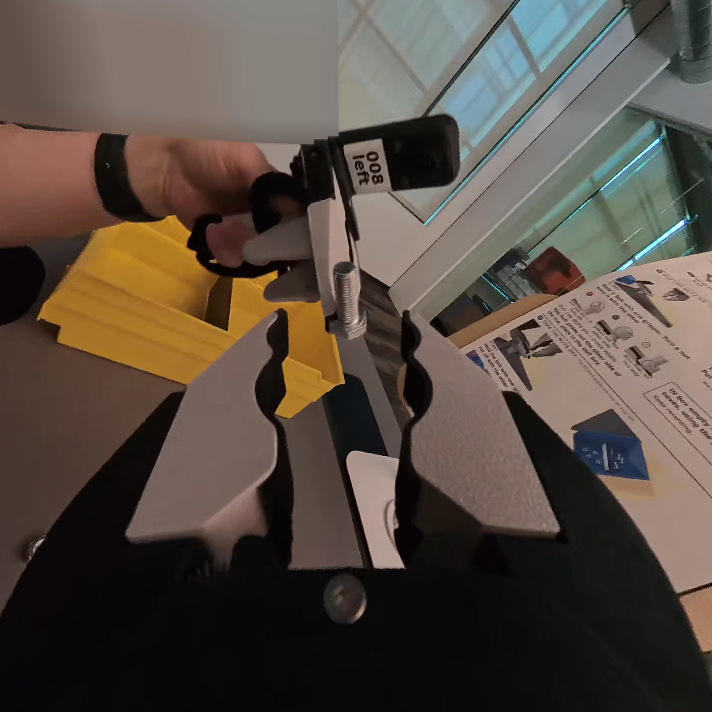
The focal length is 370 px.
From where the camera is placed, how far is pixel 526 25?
253.5 cm

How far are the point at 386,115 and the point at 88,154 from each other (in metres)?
3.014

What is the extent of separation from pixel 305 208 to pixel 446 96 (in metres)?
3.240

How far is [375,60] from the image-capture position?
2434 millimetres

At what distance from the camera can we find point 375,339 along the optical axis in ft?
9.296

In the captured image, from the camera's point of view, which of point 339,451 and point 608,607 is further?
point 339,451

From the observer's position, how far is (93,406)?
0.331 metres

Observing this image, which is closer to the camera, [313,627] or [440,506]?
[313,627]

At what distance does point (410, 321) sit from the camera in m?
0.121

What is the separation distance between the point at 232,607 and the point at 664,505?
38.4 cm

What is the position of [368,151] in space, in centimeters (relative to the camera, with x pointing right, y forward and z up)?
(0.9, 25.7, 14.7)

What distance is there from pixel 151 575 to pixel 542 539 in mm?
63

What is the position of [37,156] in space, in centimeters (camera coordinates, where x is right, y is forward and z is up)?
(-22.2, 24.6, 14.0)

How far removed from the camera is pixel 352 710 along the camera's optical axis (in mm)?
42

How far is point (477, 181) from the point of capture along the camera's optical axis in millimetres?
3262

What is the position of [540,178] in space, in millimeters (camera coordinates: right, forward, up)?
(1510, 2973, 1461)

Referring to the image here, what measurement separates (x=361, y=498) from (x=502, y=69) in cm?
341.3

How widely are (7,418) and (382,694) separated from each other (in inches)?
14.25

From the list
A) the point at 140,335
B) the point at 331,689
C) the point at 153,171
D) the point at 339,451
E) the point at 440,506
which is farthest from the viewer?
the point at 339,451

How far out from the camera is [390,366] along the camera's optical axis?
8.853 ft

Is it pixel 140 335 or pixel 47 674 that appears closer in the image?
pixel 47 674

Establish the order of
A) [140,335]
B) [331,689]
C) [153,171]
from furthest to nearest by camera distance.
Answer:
[140,335] > [153,171] > [331,689]

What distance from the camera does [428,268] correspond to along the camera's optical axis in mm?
3575
